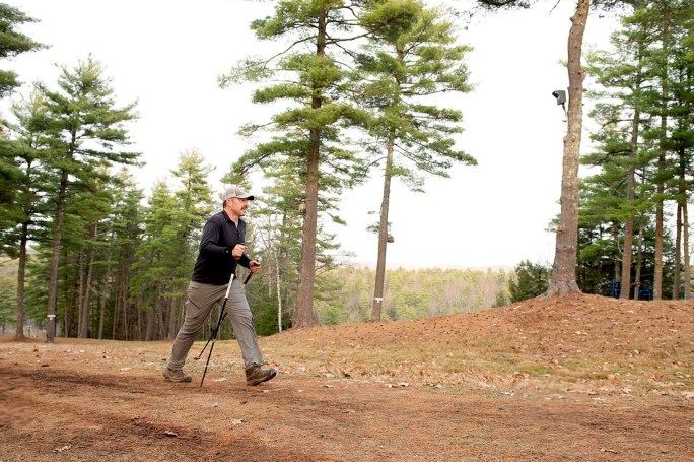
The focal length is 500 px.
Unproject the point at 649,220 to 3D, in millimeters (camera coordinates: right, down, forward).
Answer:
(18740, -626, 30728)

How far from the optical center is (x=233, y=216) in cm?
578

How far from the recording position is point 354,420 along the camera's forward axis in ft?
13.6

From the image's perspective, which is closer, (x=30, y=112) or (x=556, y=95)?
(x=556, y=95)

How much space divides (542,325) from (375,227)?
41.9 feet

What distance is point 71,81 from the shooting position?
25.1m

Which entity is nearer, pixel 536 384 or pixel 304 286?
pixel 536 384

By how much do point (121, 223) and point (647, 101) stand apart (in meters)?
37.9

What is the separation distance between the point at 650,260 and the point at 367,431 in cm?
3675

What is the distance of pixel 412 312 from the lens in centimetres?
7923

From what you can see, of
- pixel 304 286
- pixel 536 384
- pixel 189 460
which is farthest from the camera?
pixel 304 286

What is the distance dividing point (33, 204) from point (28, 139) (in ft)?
11.9

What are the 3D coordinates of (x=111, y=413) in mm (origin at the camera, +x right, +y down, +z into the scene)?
(-1933, 1497, 4078)

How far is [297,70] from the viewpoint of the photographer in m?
16.3

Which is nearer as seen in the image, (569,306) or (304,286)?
(569,306)

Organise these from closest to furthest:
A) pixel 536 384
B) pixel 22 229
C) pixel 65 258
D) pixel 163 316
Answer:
1. pixel 536 384
2. pixel 22 229
3. pixel 65 258
4. pixel 163 316

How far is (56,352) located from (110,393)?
17.3 feet

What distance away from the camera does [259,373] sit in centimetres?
555

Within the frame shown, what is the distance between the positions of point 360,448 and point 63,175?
1050 inches

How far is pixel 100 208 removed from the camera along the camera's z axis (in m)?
27.3

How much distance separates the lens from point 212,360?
8.55m

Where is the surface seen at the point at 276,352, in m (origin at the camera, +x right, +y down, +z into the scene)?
(-1.57, 2.71, 11.08)

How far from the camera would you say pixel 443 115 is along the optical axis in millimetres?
21961
